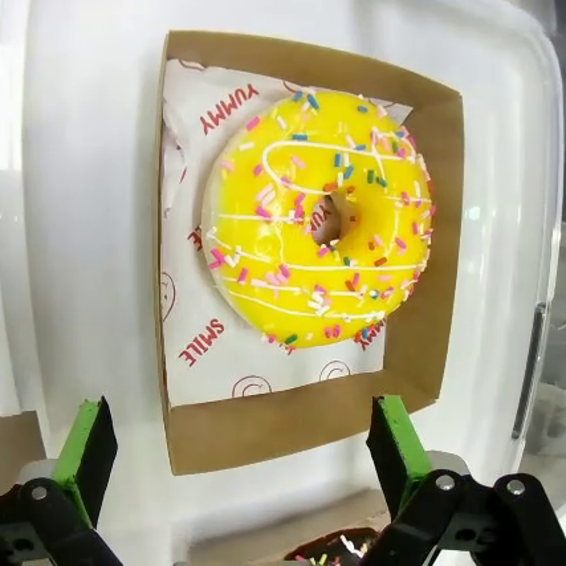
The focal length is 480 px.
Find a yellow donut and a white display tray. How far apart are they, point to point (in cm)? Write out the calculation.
Yellow donut: at (322, 142), depth ≈ 15.2 cm
White display tray: at (73, 12), depth ≈ 13.5 cm
Gap in the image plane ≈ 9.3 cm
Depth gap = 15.2 − 13.5 = 1.7 cm
Distance = √(gap in the image plane² + depth gap²) = √(9.3² + 1.7²) = 9.5 cm
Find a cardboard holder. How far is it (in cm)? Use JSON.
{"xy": [223, 434], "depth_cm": 17.0}
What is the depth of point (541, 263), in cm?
27.0
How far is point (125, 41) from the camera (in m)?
0.15
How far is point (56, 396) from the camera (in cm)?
15.4
